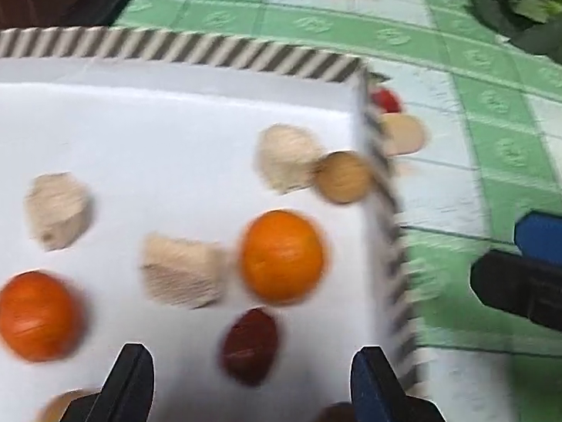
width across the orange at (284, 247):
31 mm
